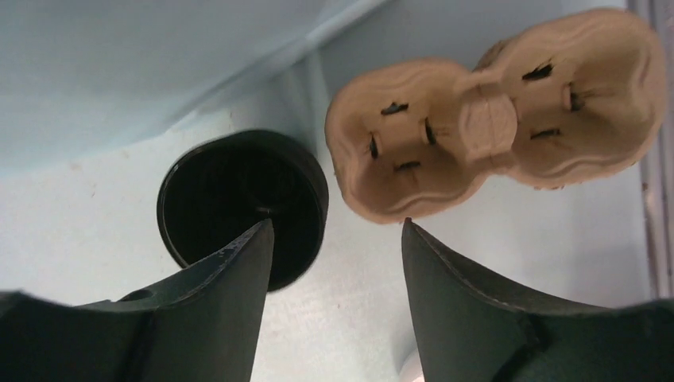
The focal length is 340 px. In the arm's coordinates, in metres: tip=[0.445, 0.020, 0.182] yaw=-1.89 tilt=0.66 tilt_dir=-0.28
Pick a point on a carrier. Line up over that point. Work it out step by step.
Carrier: at (492, 119)
Spot straight below the gripper: (340, 184)
Error right in the picture ≈ 0.099 m
Error up in the picture ≈ 0.045 m
Picture right, in the arm's axes = (cos(yaw), sin(yaw)) = (cos(-1.89), sin(-1.89)) = (-0.314, -0.949)
Picture up, in the arm's axes = (-sin(yaw), cos(yaw)) = (0.949, -0.314)
Move = error right * picture right + error up * picture up = 0.099 * (-0.314, -0.949) + 0.045 * (0.949, -0.314) = (0.012, -0.108) m
Goal = tip + move = (0.445, 0.020) + (0.012, -0.108) = (0.457, -0.088) m
Length of the move = sqrt(0.012^2 + (-0.108)^2) = 0.109 m
Already lined up (within 0.02 m)? 0.109 >= 0.02, so no
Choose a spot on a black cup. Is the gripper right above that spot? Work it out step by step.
Black cup: at (238, 199)
Spot straight below the gripper: (340, 184)
Error right in the picture ≈ -0.078 m
Error up in the picture ≈ -0.015 m
Picture right, in the arm's axes = (cos(yaw), sin(yaw)) = (cos(-1.89), sin(-1.89)) = (-0.314, -0.949)
Picture up, in the arm's axes = (-sin(yaw), cos(yaw)) = (0.949, -0.314)
Move = error right * picture right + error up * picture up = -0.078 * (-0.314, -0.949) + (-0.015) * (0.949, -0.314) = (0.010, 0.079) m
Goal = tip + move = (0.445, 0.020) + (0.010, 0.079) = (0.455, 0.099) m
Length of the move = sqrt(0.010^2 + 0.079^2) = 0.080 m
Lined up (within 0.02 m)? 0.080 >= 0.02, so no
